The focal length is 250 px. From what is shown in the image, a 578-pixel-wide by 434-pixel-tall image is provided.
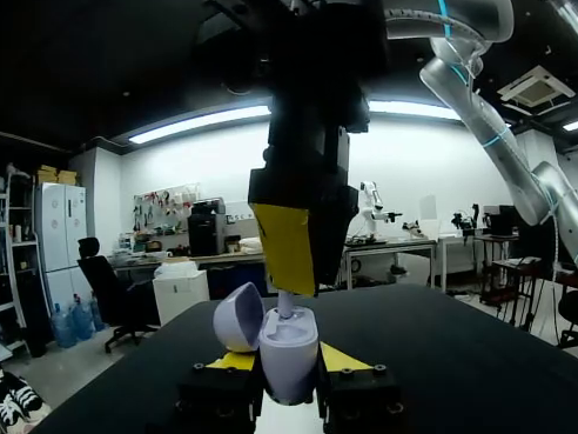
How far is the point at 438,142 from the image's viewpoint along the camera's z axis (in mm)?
3177

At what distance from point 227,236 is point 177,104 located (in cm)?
199.8

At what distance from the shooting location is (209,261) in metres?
2.60

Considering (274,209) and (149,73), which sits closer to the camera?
(274,209)

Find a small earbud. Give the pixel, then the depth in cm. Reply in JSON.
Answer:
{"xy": [284, 304], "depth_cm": 11.4}

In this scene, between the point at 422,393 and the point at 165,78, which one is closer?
the point at 422,393

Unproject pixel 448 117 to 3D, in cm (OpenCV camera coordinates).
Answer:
(224.0, -152.5, 282.6)

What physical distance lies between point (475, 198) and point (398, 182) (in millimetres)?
1369

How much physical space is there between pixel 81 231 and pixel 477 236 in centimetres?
497.2

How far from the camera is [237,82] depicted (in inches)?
4.95

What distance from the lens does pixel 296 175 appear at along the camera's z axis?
0.08 m

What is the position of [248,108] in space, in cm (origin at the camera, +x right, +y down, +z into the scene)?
(-47.8, -130.1, 274.1)

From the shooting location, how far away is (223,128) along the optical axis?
335.7 cm

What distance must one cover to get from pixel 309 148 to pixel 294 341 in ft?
0.26

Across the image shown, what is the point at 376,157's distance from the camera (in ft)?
10.50

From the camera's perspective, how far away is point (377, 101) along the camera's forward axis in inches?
106.56

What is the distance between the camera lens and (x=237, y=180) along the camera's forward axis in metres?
3.25

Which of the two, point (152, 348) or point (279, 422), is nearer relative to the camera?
point (279, 422)
